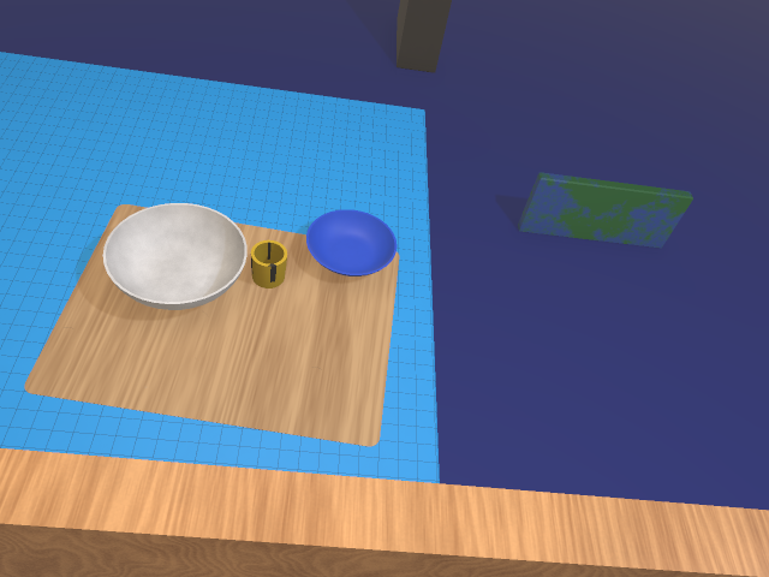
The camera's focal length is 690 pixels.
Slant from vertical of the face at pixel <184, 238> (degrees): 52°
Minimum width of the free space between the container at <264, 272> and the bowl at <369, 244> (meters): 0.034 meters
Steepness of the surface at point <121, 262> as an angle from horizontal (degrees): 50°
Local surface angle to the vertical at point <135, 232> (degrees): 31°
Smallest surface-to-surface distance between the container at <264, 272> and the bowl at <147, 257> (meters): 0.006 meters
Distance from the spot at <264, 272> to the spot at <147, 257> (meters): 0.155 meters
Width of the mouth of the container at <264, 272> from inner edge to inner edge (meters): 0.037 meters
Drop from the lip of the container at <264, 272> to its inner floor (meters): 0.042 meters
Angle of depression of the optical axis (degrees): 48°
